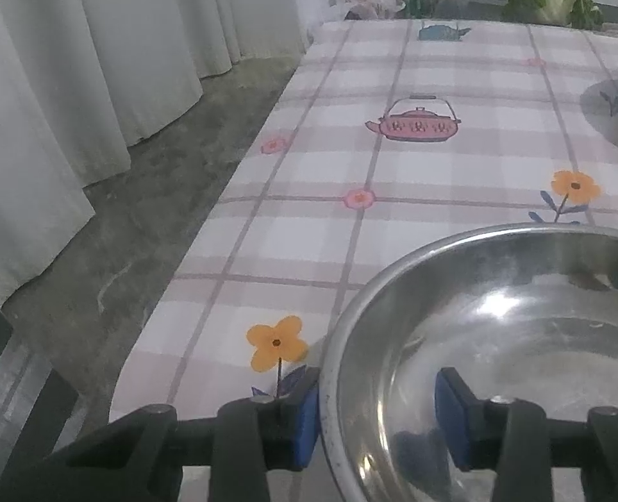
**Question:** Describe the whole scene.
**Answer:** A shiny metal bowl is on a table covered with a checked cloth printed with flowers and kettles, and the gripper's two fingers are at the bowl's near rim. Pale curtain-like fabric hangs on the left above a grey floor. Some leafy greenery is partly visible at the far end of the table.

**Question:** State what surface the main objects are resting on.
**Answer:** A table with a patterned tablecloth

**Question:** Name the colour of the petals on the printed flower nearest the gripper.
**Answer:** The petals are orange-yellow.

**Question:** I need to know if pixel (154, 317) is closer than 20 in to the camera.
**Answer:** yes

